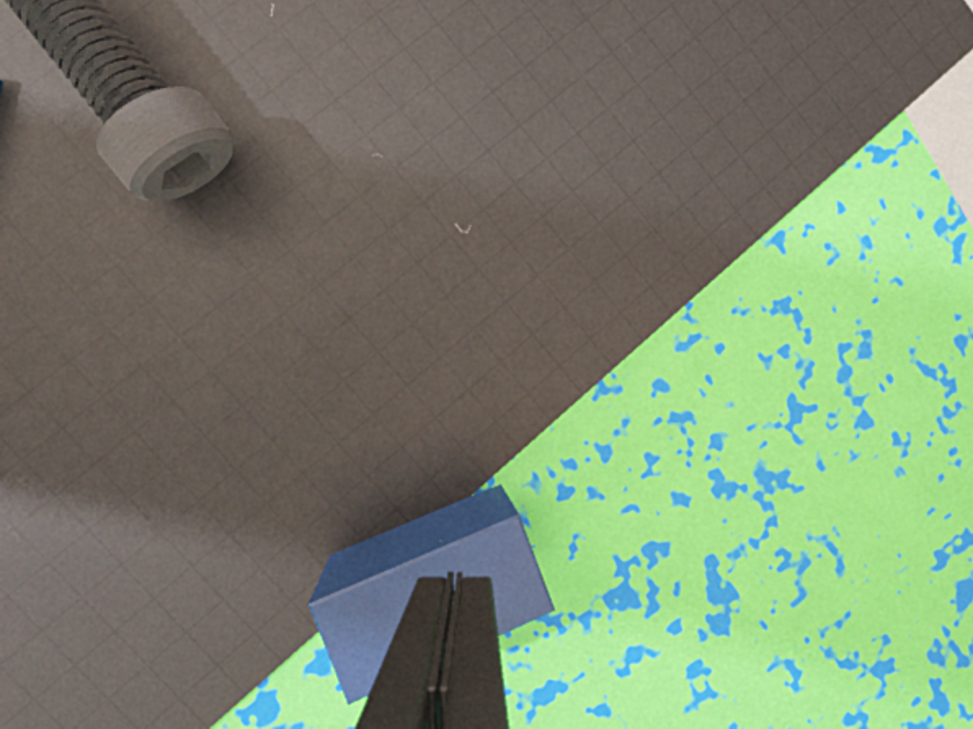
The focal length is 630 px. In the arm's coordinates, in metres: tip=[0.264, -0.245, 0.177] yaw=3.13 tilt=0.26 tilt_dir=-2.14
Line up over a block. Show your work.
Block: at (412, 550)
Spot straight below the gripper: (441, 498)
Error right in the picture ≈ -0.009 m
Error up in the picture ≈ -0.006 m
Picture right, in the arm's axes = (cos(yaw), sin(yaw)) = (cos(3.13), sin(3.13)) = (-1.000, 0.012)
Picture up, in the arm's axes = (-sin(yaw), cos(yaw)) = (-0.012, -1.000)
Move = error right · picture right + error up · picture up = -0.009 · (-1.000, 0.012) + (-0.006) · (-0.012, -1.000) = (0.009, 0.006) m
New position = tip + move = (0.264, -0.245) + (0.009, 0.006) = (0.273, -0.239) m
Distance to move = √(0.009² + 0.006²) = 0.011 m
Lined up before moving (within 0.02 m)? 0.011 < 0.02, so yes
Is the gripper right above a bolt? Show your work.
Bolt: at (115, 80)
Spot straight below the gripper: (441, 498)
Error right in the picture ≈ -0.084 m
Error up in the picture ≈ 0.117 m
Picture right, in the arm's axes = (cos(yaw), sin(yaw)) = (cos(3.13), sin(3.13)) = (-1.000, 0.012)
Picture up, in the arm's axes = (-sin(yaw), cos(yaw)) = (-0.012, -1.000)
Move = error right · picture right + error up · picture up = -0.084 · (-1.000, 0.012) + 0.117 · (-0.012, -1.000) = (0.083, -0.118) m
New position = tip + move = (0.264, -0.245) + (0.083, -0.118) = (0.347, -0.363) m
Distance to move = √(0.083² + (-0.118)²) = 0.144 m
Lined up (within 0.02 m)? 0.144 ≥ 0.02, so no
